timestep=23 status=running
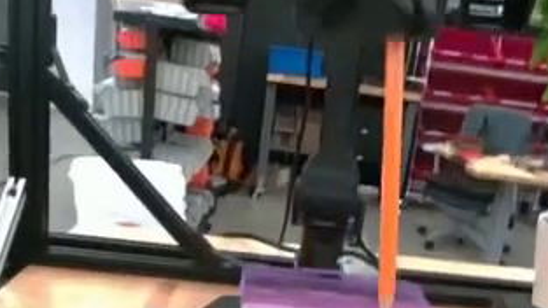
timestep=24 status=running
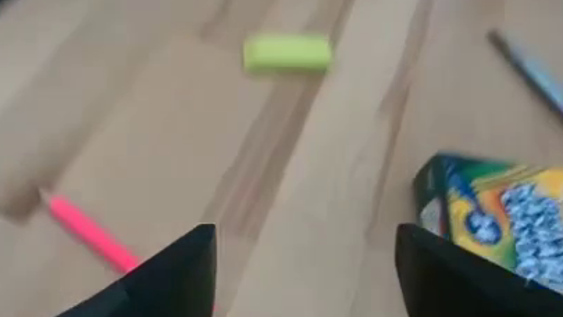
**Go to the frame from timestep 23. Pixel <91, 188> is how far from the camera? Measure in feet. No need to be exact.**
7

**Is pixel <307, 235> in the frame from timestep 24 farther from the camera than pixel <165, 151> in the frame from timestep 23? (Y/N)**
N

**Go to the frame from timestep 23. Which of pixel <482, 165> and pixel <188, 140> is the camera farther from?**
pixel <188, 140>

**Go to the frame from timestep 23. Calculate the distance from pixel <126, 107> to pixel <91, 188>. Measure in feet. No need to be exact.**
2

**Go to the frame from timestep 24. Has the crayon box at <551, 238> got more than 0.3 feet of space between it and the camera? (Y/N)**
Y

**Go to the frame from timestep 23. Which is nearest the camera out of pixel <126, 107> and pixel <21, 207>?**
pixel <21, 207>

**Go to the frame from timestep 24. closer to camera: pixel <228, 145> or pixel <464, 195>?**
pixel <464, 195>

